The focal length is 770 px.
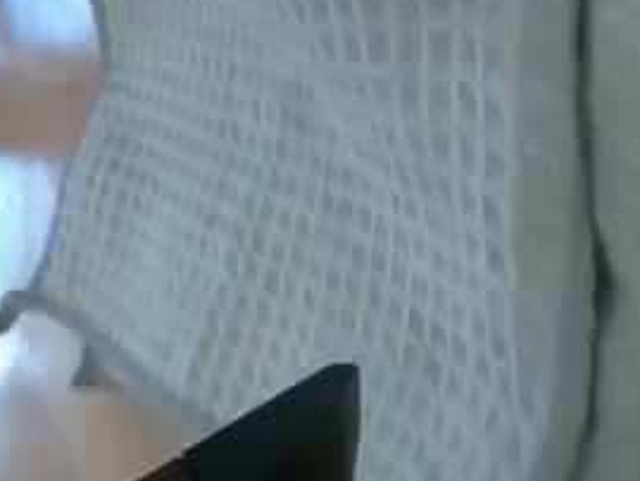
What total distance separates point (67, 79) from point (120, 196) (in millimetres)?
80

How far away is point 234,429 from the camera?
82 mm

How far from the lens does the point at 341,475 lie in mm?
91

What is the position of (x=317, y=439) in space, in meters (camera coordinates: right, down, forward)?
(0.000, 0.021, 0.081)

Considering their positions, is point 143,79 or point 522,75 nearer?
point 522,75

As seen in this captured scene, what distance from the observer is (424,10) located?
142mm

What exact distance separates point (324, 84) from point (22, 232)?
0.680ft

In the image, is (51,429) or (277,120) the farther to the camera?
(51,429)

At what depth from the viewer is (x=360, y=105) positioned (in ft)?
0.519

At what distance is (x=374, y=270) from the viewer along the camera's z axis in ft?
0.521

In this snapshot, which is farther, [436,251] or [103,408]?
[103,408]

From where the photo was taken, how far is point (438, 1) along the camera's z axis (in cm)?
13.9

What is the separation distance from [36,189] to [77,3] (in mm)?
73

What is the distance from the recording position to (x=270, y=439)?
7.9 centimetres

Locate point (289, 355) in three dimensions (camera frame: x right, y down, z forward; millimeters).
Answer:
(-6, 26, 179)

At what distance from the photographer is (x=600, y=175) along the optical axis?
4.63 inches

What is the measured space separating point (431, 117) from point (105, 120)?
143mm

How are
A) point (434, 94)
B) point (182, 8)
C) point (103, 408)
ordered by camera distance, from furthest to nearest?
point (103, 408)
point (182, 8)
point (434, 94)

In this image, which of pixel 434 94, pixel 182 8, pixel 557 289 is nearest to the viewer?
pixel 557 289

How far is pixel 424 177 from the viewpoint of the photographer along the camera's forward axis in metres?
0.144

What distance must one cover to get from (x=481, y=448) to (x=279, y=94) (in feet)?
0.321

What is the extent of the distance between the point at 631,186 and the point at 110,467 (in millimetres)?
211

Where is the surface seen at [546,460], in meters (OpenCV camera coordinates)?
(0.037, 0.036, 0.121)
